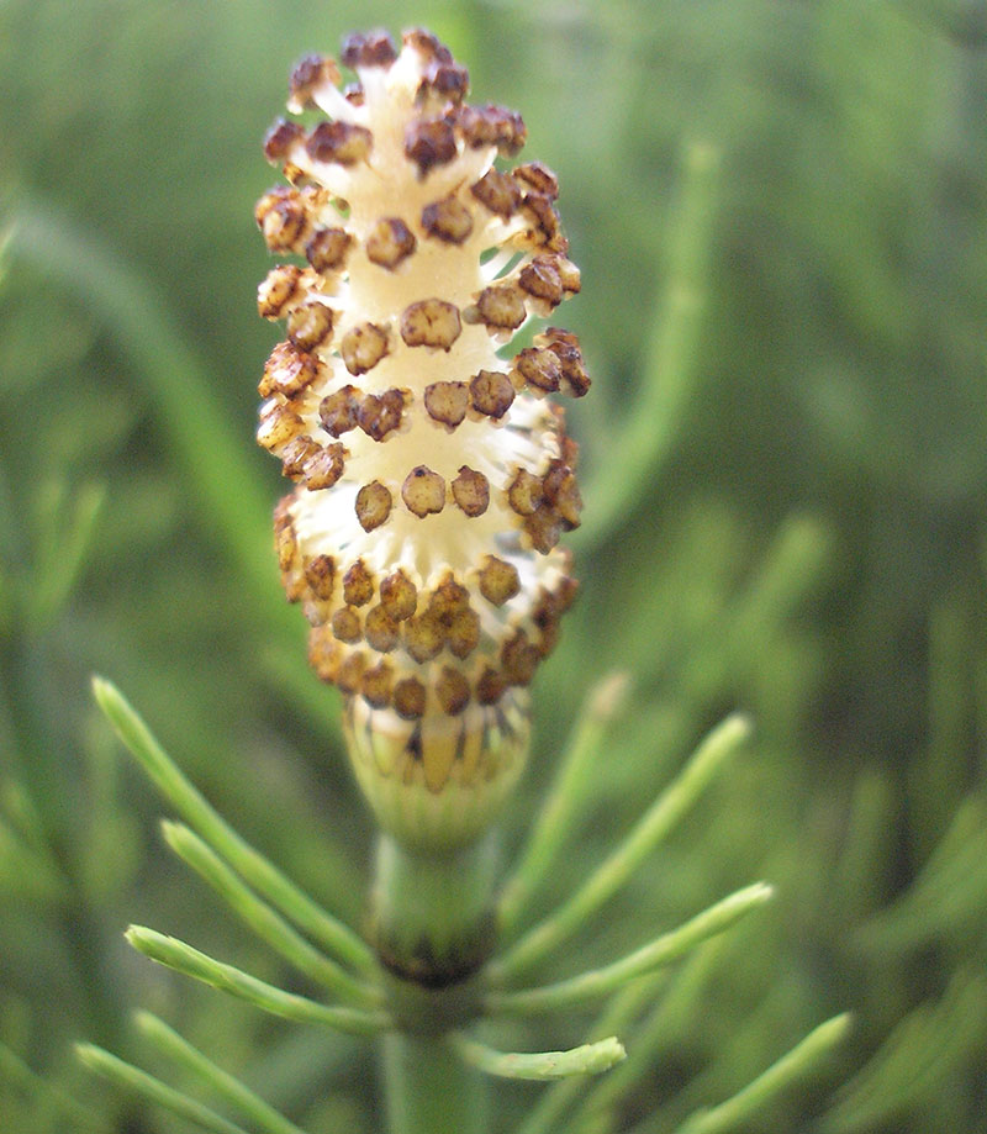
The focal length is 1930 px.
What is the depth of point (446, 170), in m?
0.046
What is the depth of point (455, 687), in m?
0.050
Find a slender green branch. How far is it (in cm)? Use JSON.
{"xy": [661, 353], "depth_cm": 7.5}
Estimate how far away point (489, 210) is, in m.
0.046
